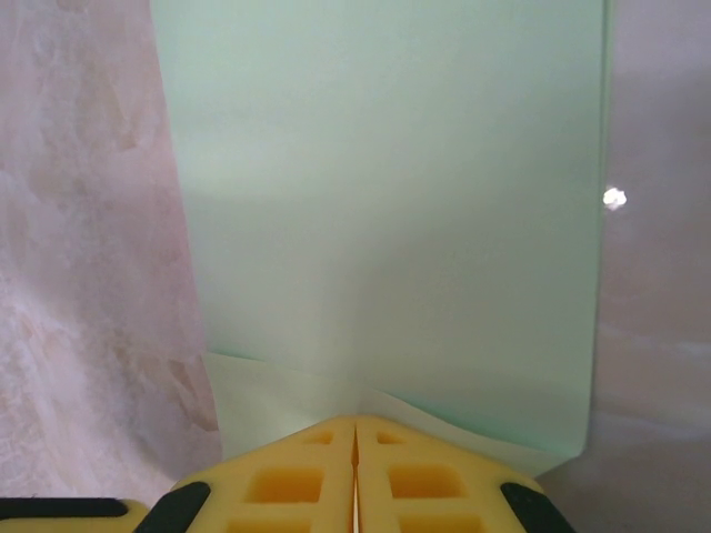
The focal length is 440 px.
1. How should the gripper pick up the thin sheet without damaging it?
Pinch it gently by a loose edge and lift slowly so it doesn't crease or tear.
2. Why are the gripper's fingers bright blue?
They aren't blue; the gripper's fingers are yellow with black parts.
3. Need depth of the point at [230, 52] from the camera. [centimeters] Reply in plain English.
The camera is 9.3cm from the point at [230, 52].
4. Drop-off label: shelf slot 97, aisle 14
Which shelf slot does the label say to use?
The label says to use shelf slot 97.
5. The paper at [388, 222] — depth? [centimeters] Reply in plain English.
Somewhere near 7.9cm.
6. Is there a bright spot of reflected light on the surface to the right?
Yes, there is.
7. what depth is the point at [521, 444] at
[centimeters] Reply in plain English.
Estimated at 7.2cm.
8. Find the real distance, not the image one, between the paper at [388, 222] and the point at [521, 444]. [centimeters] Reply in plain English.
Approximately 4.4cm.
